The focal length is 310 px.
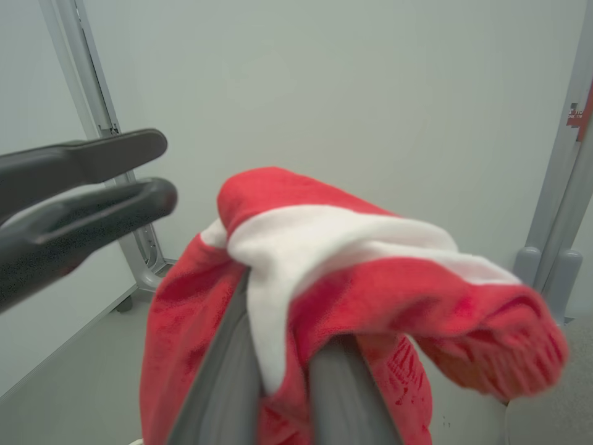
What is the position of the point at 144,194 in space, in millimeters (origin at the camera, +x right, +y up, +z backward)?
(-43, 8, -82)

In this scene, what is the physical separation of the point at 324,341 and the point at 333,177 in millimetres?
608

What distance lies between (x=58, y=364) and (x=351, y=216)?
3.072 ft

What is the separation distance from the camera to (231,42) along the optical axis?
595 millimetres

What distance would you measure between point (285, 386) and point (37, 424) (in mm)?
821

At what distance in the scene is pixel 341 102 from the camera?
59.0 centimetres

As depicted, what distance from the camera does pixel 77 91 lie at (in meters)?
0.62

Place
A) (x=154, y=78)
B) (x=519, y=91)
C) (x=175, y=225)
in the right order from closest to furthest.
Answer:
(x=519, y=91) → (x=154, y=78) → (x=175, y=225)

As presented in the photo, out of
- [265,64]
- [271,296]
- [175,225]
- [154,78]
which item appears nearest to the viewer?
[271,296]

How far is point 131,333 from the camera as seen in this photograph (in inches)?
30.50

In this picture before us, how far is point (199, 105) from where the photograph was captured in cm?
67.6

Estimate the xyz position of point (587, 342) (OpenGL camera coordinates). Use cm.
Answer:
(30.2, -12.5, -32.2)

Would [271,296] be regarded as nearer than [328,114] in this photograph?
Yes

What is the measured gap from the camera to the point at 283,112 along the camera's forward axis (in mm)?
628

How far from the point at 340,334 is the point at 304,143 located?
60.6cm

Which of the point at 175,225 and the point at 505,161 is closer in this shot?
the point at 505,161

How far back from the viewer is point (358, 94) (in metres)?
0.57

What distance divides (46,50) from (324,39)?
0.55 metres

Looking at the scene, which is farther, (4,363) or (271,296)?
(4,363)

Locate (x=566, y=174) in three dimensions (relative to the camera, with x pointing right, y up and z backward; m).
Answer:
(0.463, 0.082, -0.537)

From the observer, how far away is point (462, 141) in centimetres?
56.0

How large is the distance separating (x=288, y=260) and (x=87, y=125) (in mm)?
781

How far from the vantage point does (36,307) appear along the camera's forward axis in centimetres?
58.2
